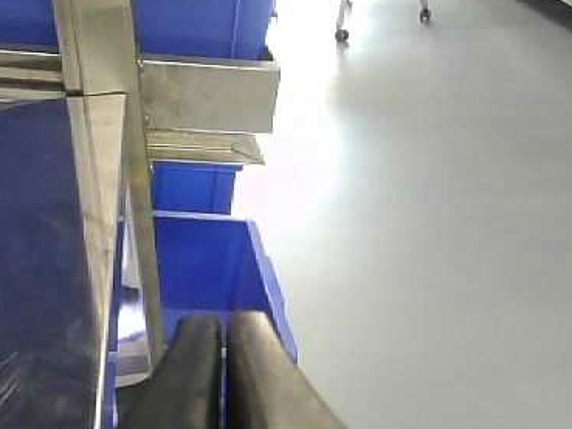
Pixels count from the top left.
### Which of the spot at [48, 324] and the spot at [191, 356] is at the front, depth-wise?
The spot at [191, 356]

### Using depth, how far is the spot at [535, 110] from the spot at [191, 356]?
2.75 m

### depth from camera for the spot at [472, 380]
1.52 m

### depth from camera for the spot at [535, 110]
2.68 m

### So which is further, the spot at [538, 65] or the spot at [523, 330]?
The spot at [538, 65]

### Estimate how far the spot at [523, 330] lies from the spot at [472, 380] in the physical scene.
0.20 m

### How far does the spot at [571, 47] lie from the point of view of this shot?
3.24 m

### Report the point-to-point distance between the spot at [538, 65] and the spot at [48, 324].
2.97 m

